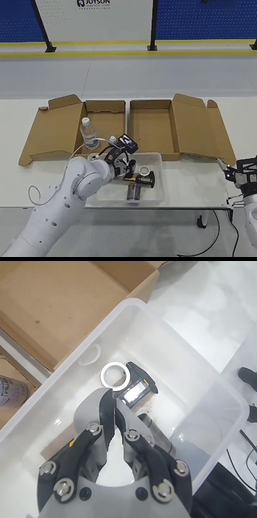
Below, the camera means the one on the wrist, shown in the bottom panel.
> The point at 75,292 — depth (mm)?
approx. 242 mm
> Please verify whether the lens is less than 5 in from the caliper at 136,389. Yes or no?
no
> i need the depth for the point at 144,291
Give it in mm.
approx. 209 mm
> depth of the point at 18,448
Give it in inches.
approx. 7.2 in
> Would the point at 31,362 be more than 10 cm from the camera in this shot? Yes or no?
yes
